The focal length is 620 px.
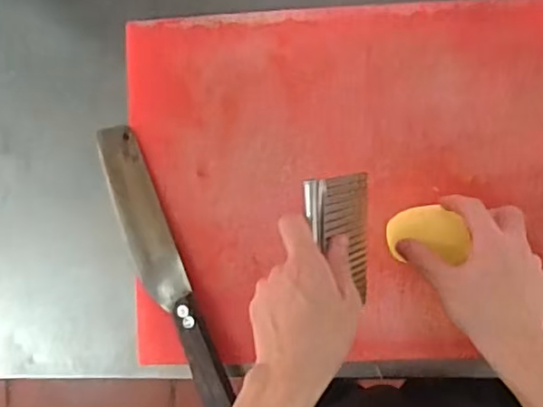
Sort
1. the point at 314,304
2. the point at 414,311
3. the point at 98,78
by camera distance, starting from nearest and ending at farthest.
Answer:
the point at 314,304
the point at 414,311
the point at 98,78

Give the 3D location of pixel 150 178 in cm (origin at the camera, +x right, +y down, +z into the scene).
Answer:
(-12.3, -2.5, 65.1)

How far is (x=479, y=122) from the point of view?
608 mm

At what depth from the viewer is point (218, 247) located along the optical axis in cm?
63.6

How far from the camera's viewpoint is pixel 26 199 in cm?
69.2

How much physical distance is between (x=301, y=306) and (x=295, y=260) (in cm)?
3.7

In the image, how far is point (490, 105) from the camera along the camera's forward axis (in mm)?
606

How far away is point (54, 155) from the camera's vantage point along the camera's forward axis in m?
0.681

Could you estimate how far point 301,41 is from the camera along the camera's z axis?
2.074 ft

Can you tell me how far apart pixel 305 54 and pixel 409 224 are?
0.199 metres

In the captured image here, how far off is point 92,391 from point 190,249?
3.580 feet

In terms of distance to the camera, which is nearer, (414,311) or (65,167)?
(414,311)

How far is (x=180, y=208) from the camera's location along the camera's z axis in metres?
0.641

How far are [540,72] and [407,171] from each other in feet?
0.518

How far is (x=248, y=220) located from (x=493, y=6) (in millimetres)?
319

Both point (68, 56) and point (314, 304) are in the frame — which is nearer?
point (314, 304)

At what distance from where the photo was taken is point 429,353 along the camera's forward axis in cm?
60.5

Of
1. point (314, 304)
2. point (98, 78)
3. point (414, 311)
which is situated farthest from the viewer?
point (98, 78)

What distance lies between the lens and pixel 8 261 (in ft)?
2.273

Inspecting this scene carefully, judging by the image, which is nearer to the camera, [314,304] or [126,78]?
[314,304]

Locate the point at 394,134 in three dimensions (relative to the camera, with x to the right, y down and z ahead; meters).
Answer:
(0.124, -0.068, 0.622)

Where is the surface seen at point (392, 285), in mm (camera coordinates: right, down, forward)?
(121, 82, 613)

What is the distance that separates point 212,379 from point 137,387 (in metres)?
1.066
